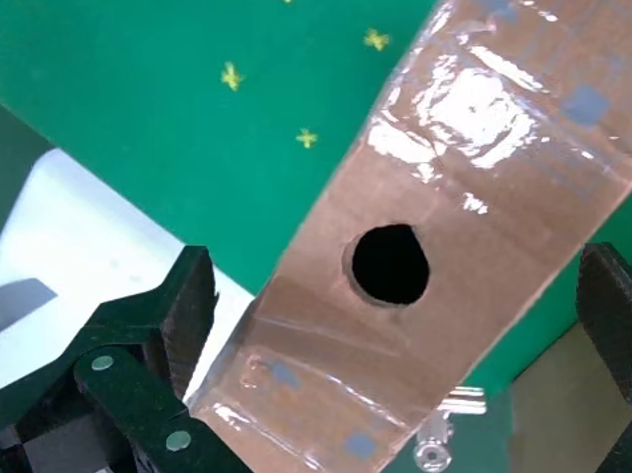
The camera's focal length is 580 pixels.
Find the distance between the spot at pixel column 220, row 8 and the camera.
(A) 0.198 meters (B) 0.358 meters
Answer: B
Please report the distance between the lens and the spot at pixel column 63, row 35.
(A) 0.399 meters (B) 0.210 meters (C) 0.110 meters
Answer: A
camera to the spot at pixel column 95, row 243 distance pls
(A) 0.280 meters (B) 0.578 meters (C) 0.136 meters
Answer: B
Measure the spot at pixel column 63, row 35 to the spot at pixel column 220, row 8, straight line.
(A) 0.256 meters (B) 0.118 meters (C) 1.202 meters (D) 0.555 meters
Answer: B
